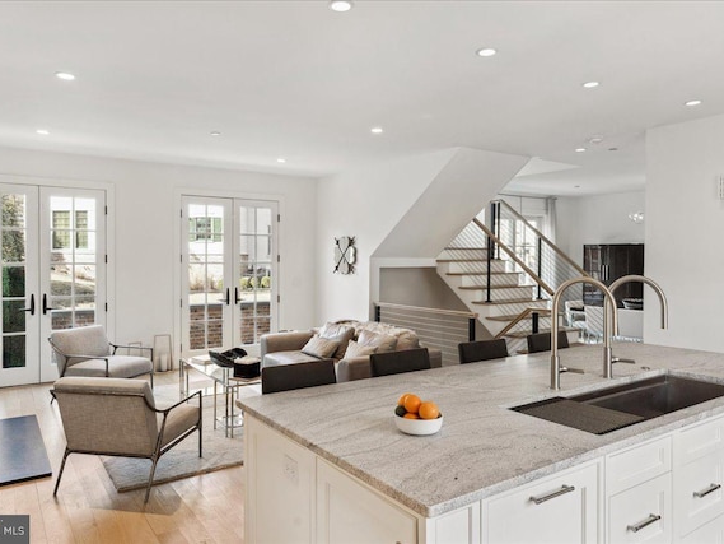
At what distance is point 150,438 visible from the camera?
10.4 ft

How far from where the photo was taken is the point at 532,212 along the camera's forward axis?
1057 cm

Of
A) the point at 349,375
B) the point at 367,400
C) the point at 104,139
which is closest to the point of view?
the point at 367,400

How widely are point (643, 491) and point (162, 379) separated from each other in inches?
220

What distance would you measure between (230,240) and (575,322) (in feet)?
19.6

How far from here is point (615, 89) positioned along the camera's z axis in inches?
147

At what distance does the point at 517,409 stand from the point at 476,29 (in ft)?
6.34

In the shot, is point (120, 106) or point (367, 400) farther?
point (120, 106)

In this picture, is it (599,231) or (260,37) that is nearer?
(260,37)

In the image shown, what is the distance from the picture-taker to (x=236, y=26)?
271cm

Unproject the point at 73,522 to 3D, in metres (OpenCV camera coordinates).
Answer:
(-1.62, 1.40, 2.88)

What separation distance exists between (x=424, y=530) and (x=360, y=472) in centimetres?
26

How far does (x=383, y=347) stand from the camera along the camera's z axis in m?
4.61

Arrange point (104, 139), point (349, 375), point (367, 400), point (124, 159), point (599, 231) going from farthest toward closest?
point (599, 231)
point (124, 159)
point (104, 139)
point (349, 375)
point (367, 400)

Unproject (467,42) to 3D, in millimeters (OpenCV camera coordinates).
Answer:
(585, -1274, 2923)

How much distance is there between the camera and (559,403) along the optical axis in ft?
7.53

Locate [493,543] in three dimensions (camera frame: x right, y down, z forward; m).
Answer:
(0.36, 0.74, 1.45)

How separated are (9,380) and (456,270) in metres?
5.69

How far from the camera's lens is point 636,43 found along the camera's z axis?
2957 mm

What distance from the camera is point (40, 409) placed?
4971mm

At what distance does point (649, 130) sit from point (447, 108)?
6.74 feet

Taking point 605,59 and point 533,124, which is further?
point 533,124

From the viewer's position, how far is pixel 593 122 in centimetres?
463
